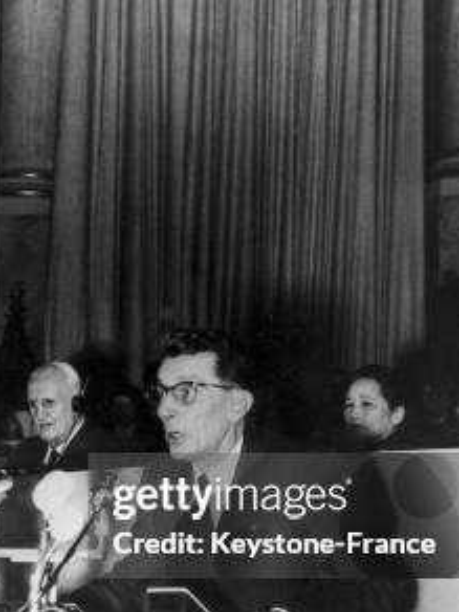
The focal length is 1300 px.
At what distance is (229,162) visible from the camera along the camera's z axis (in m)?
4.95

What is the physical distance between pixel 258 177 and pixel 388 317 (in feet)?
2.36

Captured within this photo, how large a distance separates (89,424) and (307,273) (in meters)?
1.22

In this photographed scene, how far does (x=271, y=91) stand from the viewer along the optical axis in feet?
16.2

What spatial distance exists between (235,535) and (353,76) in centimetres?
210

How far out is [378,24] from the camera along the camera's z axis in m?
5.09

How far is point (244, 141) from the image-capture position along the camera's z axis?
4930 mm

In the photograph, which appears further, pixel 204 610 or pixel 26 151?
pixel 26 151

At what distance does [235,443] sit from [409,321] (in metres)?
1.43

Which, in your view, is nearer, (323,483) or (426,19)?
(323,483)

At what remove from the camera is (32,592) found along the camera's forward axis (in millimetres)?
2818

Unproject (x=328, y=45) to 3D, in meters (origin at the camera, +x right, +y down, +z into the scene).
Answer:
(0.37, -0.99, 4.97)

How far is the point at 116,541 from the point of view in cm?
351

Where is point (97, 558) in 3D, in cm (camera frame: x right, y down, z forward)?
(-35, 67, 344)

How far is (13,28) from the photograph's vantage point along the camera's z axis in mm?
5158

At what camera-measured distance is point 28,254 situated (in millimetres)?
5088

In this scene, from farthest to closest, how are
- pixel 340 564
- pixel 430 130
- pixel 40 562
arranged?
pixel 430 130 > pixel 340 564 > pixel 40 562

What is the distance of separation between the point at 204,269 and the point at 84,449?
3.81 feet

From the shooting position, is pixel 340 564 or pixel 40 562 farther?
pixel 340 564

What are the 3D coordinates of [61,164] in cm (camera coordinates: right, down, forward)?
(-67, -56, 516)

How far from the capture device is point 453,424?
4.10 meters

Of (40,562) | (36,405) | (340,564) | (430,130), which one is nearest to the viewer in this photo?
(40,562)

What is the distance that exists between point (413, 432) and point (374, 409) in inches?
6.9
